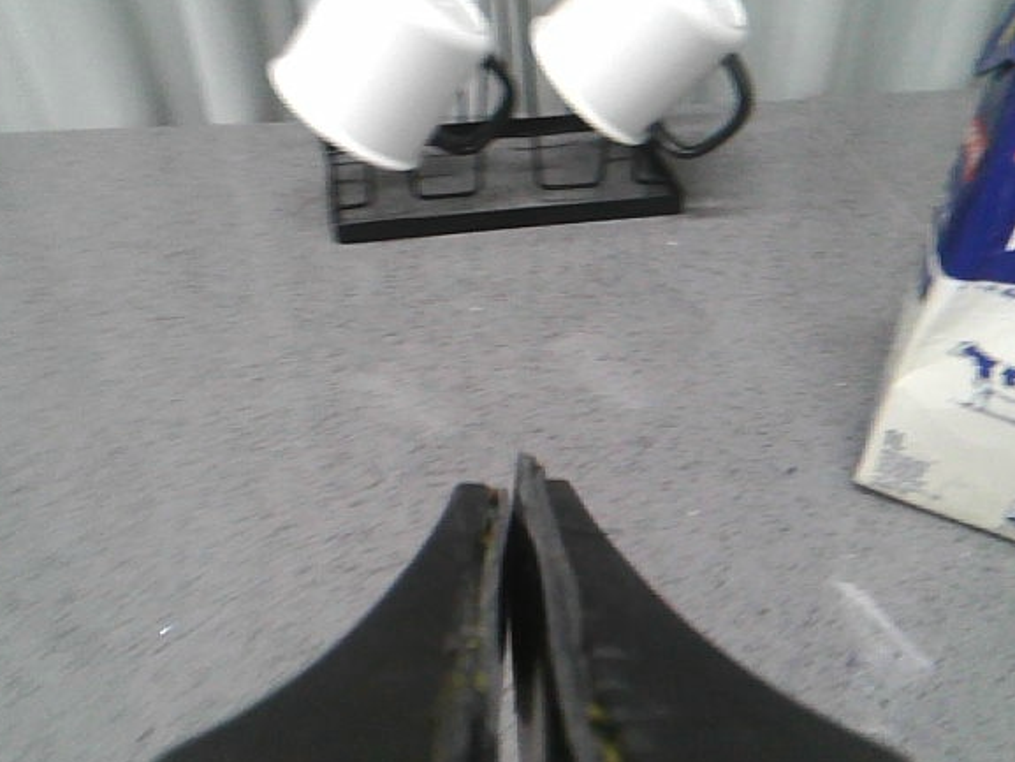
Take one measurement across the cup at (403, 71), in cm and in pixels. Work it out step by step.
Actual span ≈ 12.6 cm
Opposite edges: (310, 9), (496, 133)
Apparent span = √((496 − 310)² + (133 − 9)²) = 224 px
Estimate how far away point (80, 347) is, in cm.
45.5
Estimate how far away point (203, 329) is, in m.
0.467
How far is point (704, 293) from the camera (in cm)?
49.2
